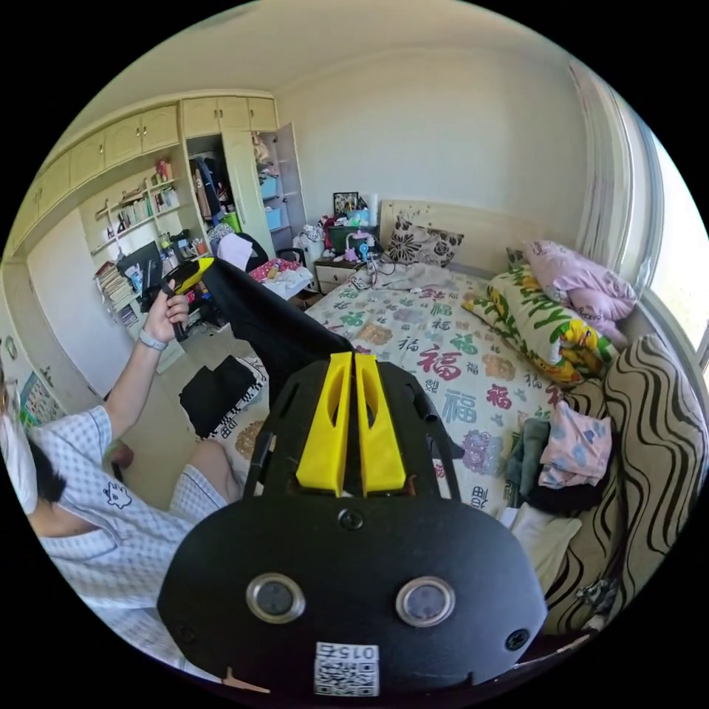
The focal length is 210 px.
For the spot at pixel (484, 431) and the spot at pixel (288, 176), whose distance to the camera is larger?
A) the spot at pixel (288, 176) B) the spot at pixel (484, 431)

A) the spot at pixel (288, 176)

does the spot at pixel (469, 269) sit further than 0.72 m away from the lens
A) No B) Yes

B) Yes

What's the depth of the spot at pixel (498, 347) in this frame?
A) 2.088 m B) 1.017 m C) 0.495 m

B) 1.017 m

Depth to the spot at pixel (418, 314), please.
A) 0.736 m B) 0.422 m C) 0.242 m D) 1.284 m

D) 1.284 m

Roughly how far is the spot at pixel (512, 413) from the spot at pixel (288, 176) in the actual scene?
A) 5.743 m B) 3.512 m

B) 3.512 m

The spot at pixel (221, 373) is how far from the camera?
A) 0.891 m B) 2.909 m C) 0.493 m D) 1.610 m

A) 0.891 m

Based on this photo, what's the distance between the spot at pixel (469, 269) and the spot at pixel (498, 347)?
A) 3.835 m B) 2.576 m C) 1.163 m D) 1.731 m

C) 1.163 m

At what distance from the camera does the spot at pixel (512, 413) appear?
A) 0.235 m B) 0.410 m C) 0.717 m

C) 0.717 m

